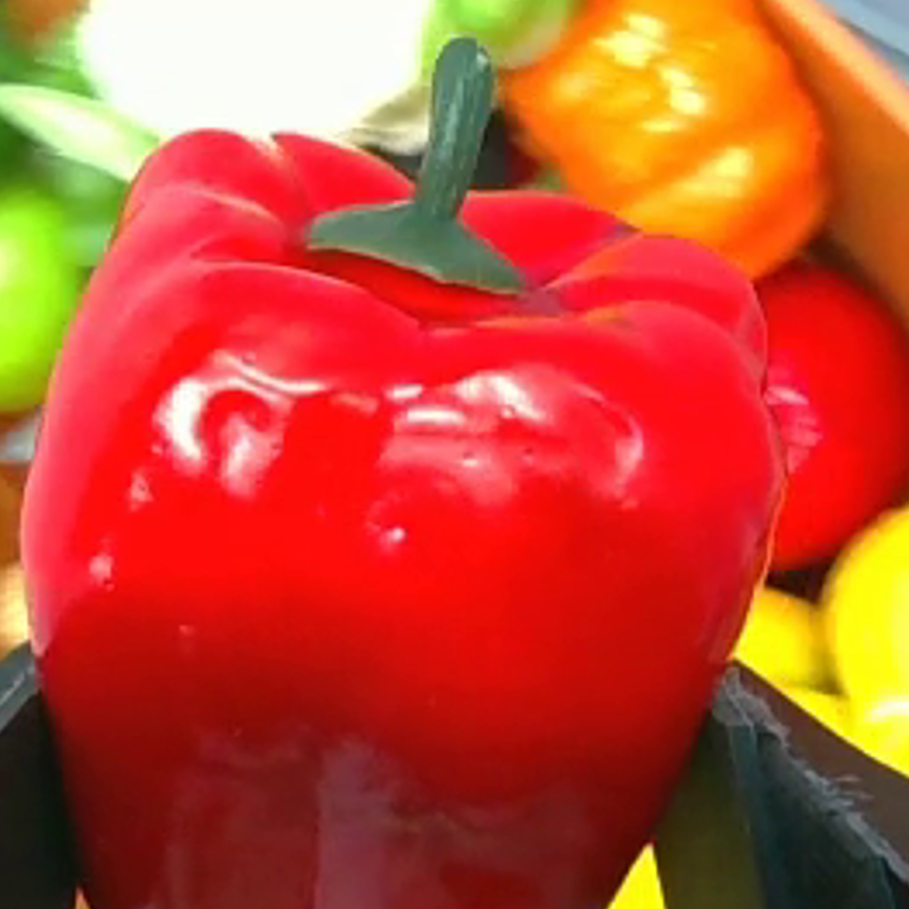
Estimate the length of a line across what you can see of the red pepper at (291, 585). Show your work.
True size ≈ 6.0 cm
Endpoints: (25, 511), (708, 701)
Apparent size = sqrt((708 - 25)^2 + (701 - 511)^2) = 709 px
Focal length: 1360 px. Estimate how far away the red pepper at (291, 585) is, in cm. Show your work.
Depth = focal length * true size / apparent size = 1360 * 6.0 / 709 = 11.5 cm
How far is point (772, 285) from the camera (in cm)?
33.1
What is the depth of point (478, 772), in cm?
11.2
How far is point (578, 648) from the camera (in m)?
0.106
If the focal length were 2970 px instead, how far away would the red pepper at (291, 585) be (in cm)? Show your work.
Depth = focal length * true size / apparent size = 2970 * 6.0 / 709 = 25.1 cm
